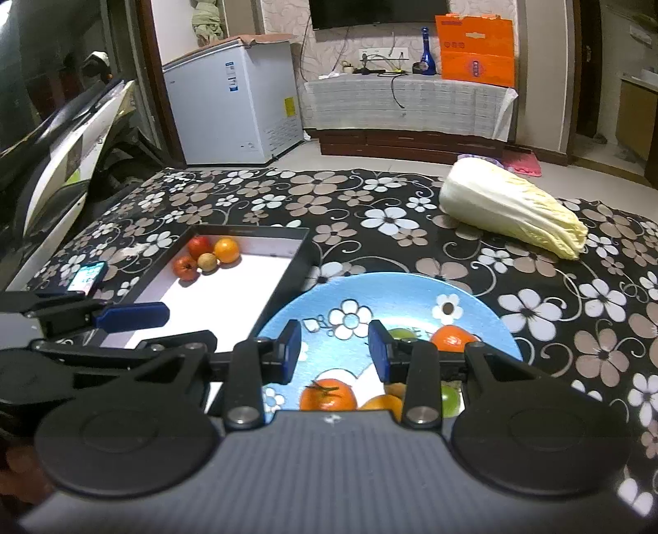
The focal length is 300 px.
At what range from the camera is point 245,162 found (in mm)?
1941

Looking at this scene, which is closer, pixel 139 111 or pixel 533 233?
pixel 533 233

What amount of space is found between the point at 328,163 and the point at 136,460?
1892 mm

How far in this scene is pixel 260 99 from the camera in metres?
1.705

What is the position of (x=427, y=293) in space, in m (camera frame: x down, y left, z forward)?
(0.036, -0.083, 0.261)

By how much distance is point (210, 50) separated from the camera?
1.493 meters

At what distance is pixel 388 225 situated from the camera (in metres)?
0.399

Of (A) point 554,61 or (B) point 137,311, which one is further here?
(A) point 554,61

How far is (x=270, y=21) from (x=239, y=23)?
275 mm

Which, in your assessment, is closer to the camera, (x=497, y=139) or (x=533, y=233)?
(x=533, y=233)

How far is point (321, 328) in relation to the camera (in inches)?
10.34

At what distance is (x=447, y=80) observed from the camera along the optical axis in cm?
136.0

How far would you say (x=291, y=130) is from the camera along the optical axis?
2.099 meters

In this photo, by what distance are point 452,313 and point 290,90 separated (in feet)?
7.083

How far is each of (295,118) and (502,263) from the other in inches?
83.44

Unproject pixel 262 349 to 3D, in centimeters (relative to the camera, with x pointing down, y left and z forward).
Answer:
(3.2, 2.3, 9.6)

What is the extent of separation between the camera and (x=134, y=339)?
10.86 inches

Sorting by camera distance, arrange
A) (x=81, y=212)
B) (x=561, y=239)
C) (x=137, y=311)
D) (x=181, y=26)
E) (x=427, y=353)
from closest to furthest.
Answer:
(x=427, y=353)
(x=137, y=311)
(x=561, y=239)
(x=81, y=212)
(x=181, y=26)

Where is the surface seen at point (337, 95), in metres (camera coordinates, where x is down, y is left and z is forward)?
(-0.935, -0.020, 1.653)

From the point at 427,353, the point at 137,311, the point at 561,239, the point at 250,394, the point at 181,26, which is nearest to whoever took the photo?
the point at 250,394

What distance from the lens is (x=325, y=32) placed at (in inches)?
69.22

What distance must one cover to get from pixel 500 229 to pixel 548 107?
185.1 cm

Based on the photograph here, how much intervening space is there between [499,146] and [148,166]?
186.6cm
